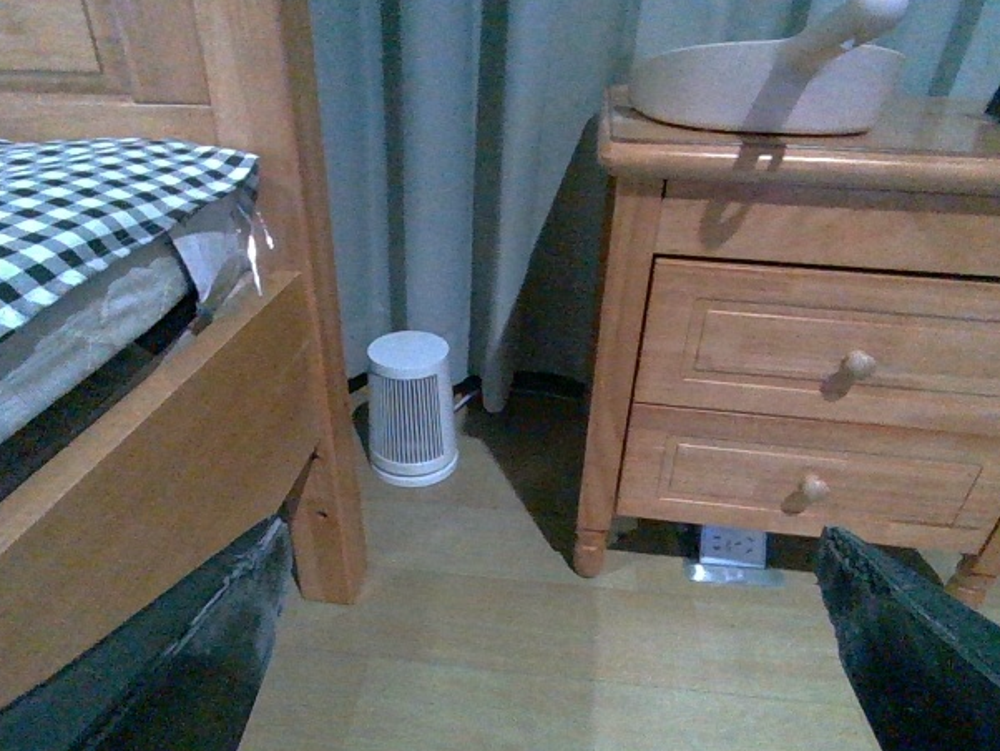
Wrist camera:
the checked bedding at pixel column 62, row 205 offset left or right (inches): left by 8.8
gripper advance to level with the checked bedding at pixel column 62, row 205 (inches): 10.2
